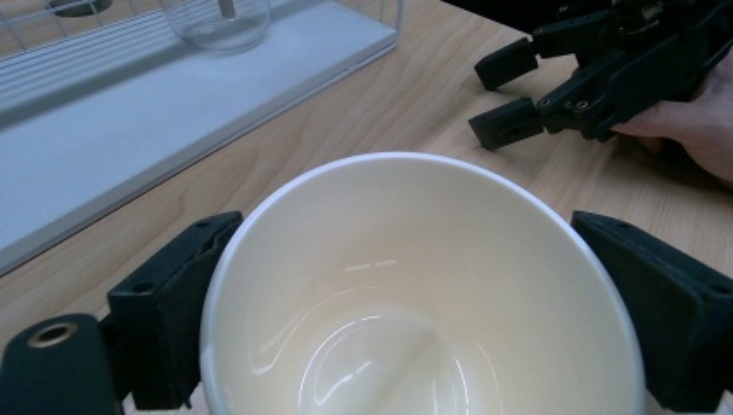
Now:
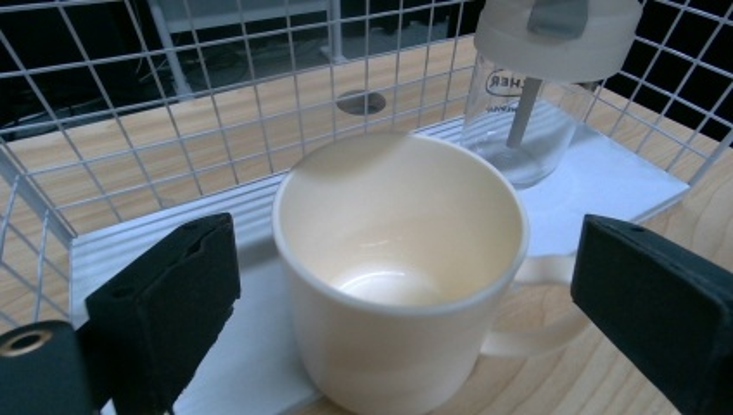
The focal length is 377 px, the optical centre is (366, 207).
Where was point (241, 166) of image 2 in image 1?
out of view
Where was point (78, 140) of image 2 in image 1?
out of view
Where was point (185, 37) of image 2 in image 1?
out of view
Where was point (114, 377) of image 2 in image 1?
on the gripper
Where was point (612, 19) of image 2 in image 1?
out of view
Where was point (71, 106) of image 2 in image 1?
out of view
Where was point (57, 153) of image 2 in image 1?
out of view
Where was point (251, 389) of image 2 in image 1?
out of view
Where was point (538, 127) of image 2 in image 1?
out of view
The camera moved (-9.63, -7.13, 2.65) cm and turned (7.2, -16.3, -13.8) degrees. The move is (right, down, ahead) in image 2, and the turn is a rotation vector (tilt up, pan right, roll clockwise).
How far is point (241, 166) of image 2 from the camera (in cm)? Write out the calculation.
Match in image 1: out of view, so can't triangulate
Estimated depth: about 29.4 cm
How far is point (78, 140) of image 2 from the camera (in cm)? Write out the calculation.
Match in image 1: out of view, so can't triangulate
Estimated depth: about 31.3 cm
